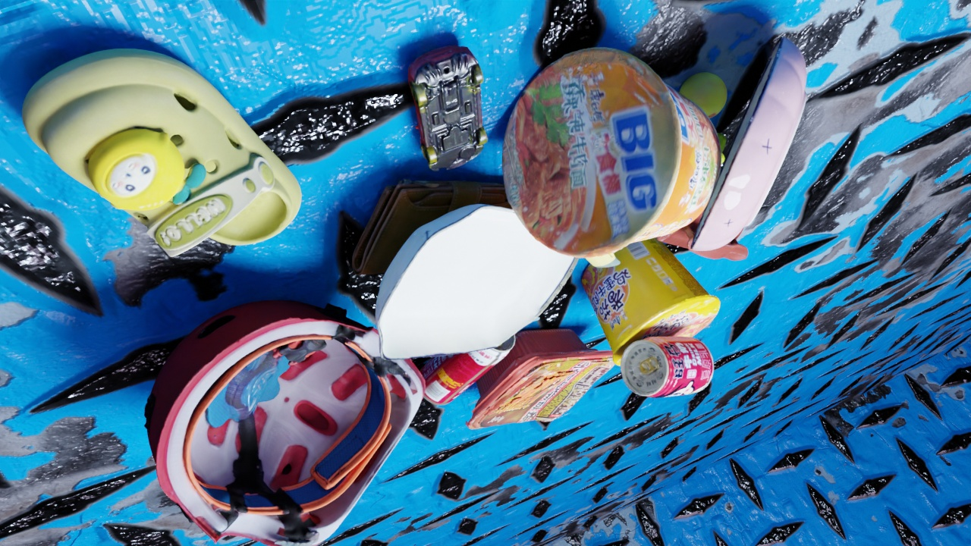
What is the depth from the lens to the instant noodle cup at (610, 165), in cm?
54.3
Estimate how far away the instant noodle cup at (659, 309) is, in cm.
82.1
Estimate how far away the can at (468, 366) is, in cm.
78.0
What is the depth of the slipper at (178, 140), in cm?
42.3
